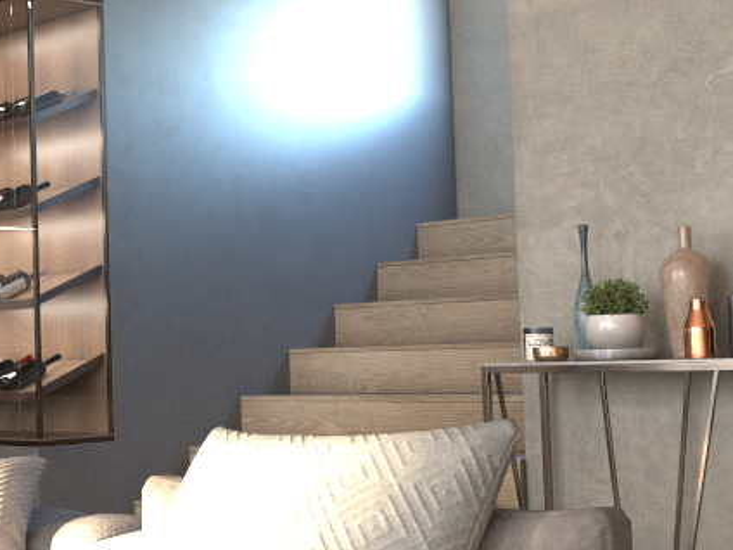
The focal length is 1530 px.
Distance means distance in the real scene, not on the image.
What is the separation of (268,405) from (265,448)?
392 centimetres

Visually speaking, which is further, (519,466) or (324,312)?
(324,312)

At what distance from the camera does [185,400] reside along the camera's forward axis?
576 cm

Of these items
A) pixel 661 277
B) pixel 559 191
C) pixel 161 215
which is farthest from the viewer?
pixel 161 215

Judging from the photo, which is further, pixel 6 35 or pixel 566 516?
pixel 6 35

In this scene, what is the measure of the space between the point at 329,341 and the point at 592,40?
2.14 metres

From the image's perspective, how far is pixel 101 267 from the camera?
548 centimetres

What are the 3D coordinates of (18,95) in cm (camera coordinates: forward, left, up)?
(534, 124, 64)

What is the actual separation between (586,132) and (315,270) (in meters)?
1.93

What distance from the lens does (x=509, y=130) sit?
6.90 m

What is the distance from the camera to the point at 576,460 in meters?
4.67

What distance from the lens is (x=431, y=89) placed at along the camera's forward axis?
22.9 ft

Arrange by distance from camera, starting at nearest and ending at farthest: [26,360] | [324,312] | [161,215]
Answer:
1. [26,360]
2. [161,215]
3. [324,312]

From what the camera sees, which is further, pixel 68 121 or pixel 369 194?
pixel 369 194

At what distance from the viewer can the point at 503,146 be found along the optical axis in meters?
6.92

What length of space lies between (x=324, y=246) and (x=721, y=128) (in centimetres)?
233

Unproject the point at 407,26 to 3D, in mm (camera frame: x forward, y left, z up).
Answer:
(6886, -176, 1107)

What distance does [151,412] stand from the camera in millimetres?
5624

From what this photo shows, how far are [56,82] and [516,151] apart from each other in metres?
1.69

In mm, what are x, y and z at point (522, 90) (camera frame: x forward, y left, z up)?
(4814, -476, 569)

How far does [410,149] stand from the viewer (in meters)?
6.85

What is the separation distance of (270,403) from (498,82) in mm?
1977

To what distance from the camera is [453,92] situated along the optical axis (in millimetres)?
7108
